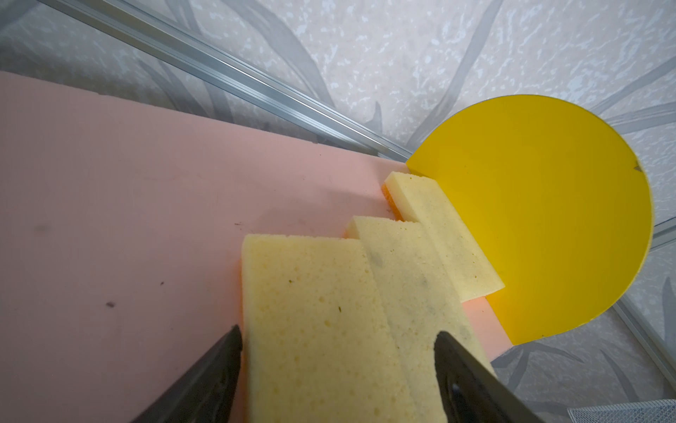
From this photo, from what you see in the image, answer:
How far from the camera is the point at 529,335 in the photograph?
19.0 cm

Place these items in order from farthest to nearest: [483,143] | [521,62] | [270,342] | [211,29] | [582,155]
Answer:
1. [521,62]
2. [211,29]
3. [483,143]
4. [582,155]
5. [270,342]

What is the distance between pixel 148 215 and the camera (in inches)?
4.63

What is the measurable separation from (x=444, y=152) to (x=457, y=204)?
5.5 cm

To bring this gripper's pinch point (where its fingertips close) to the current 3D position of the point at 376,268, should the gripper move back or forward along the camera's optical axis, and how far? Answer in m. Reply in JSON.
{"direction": "forward", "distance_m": 0.044}

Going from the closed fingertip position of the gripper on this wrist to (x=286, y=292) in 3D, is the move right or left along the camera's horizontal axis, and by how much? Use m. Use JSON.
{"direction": "left", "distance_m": 0.022}

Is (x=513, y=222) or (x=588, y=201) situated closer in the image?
(x=588, y=201)

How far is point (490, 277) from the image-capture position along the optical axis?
0.201 metres

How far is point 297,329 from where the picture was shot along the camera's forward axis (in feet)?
0.321

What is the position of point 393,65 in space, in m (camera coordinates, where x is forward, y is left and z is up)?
(0.298, -0.071, 0.171)

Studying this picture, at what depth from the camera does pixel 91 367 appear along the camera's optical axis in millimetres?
82

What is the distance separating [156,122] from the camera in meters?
0.152

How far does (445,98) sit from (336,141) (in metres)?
0.161

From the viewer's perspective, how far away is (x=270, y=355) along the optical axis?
8.8 cm

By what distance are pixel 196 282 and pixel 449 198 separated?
23.4cm

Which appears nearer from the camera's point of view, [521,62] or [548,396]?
[521,62]

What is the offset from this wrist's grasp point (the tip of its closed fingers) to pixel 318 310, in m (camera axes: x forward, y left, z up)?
(0.013, 0.007, 0.009)

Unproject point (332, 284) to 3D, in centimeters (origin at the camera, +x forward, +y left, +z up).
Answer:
(11.8, 0.2, -3.4)

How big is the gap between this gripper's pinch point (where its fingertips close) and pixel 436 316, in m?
0.075

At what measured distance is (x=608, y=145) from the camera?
157 millimetres

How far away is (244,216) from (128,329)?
0.231 ft

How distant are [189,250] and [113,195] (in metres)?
0.043

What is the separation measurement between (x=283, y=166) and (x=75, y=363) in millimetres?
141

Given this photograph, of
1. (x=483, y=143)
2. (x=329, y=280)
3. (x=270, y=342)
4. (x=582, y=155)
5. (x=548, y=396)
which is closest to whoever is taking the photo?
(x=270, y=342)

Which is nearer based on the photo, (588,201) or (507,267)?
(588,201)

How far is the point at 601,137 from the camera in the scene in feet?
0.523

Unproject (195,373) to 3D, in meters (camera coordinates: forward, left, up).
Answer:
(0.070, 0.042, -0.045)
